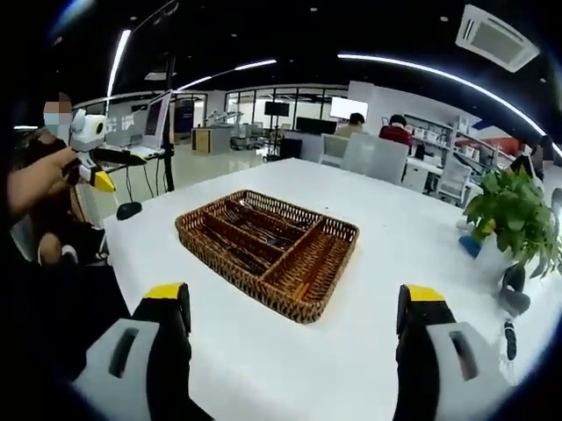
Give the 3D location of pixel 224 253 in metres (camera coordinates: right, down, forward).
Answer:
(-0.137, 0.100, 0.354)

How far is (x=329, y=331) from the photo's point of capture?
0.223m

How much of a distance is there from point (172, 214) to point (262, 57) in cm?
471.0

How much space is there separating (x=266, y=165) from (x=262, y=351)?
95.9 cm

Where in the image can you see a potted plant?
(514, 215)

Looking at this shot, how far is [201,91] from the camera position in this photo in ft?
15.465

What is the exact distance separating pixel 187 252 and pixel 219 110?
244.78 inches

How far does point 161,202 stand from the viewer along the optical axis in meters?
0.523

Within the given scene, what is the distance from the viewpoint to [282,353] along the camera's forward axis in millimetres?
189

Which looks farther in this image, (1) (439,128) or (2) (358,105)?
(1) (439,128)

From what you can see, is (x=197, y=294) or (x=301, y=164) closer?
(x=197, y=294)

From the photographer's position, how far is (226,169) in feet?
11.260

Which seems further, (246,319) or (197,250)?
(197,250)

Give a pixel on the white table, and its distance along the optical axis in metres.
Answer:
(413, 227), 0.532 metres

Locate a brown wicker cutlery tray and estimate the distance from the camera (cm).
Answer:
(309, 311), 22.0 cm

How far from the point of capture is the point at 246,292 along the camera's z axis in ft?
0.901

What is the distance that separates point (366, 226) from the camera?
51.3 centimetres

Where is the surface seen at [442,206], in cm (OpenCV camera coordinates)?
(81.7, 1.1, 75.7)

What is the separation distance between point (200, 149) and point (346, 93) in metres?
4.442

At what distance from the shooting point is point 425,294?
74mm
